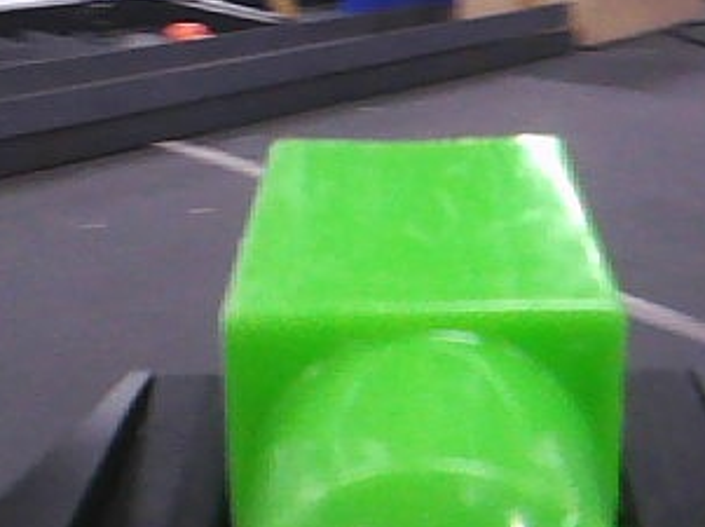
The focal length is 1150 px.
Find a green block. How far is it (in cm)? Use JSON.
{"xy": [425, 265], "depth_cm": 10.2}
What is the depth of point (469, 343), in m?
0.10
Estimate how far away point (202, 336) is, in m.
0.84
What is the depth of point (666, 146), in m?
1.29
